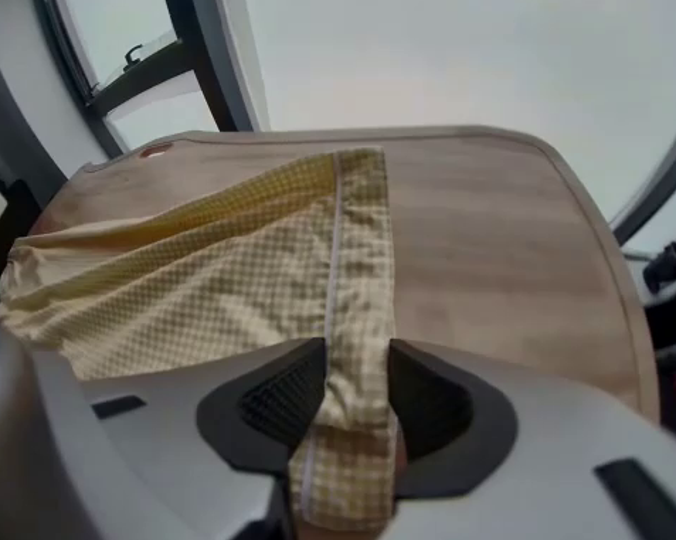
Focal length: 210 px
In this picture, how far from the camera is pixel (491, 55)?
Measured from the camera, pixel (491, 55) is 266 millimeters away.
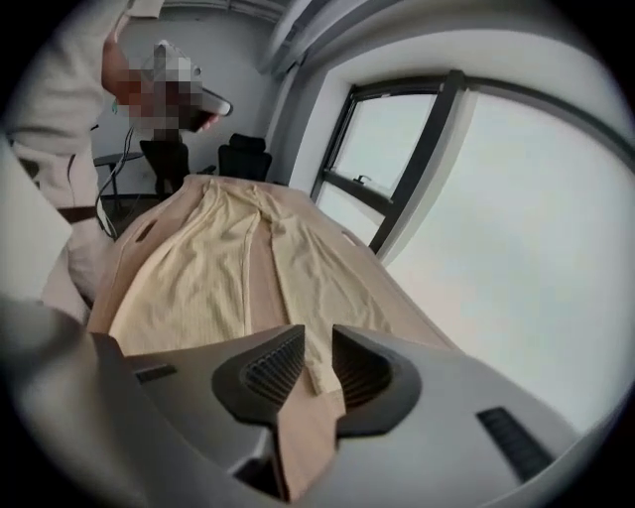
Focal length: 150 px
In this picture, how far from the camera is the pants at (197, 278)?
Measured from the camera, the pants at (197, 278) is 221 millimeters away.
